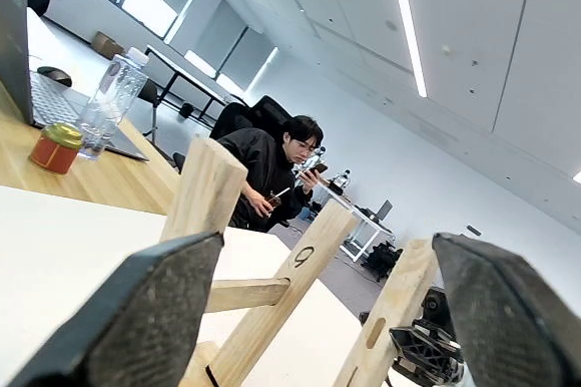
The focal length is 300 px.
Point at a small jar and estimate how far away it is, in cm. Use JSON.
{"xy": [58, 144], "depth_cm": 45.9}
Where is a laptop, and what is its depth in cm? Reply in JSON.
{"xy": [45, 102], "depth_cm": 62.1}
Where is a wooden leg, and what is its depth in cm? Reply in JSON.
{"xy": [308, 263], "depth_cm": 28.6}
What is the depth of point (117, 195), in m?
0.531
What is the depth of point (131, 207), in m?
0.529
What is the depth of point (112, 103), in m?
0.567
